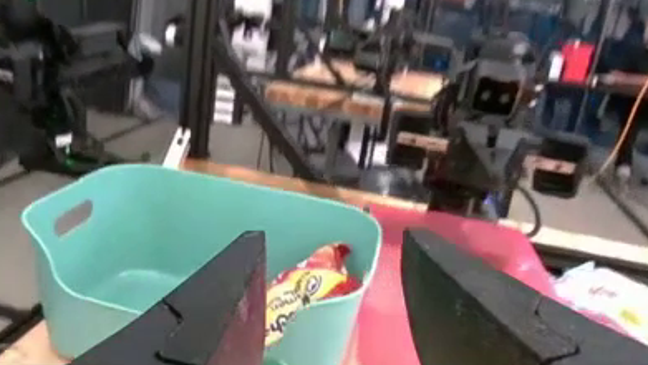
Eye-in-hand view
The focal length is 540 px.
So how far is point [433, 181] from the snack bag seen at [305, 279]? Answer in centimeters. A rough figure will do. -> roughly 32 centimeters
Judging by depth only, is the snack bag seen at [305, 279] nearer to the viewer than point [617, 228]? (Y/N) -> Y.
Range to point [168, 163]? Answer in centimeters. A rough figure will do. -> Depth: 71 centimeters.
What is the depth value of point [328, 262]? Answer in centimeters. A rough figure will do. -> Roughly 47 centimeters.
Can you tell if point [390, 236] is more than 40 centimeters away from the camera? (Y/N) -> Y.
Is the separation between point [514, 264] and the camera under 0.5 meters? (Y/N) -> N.
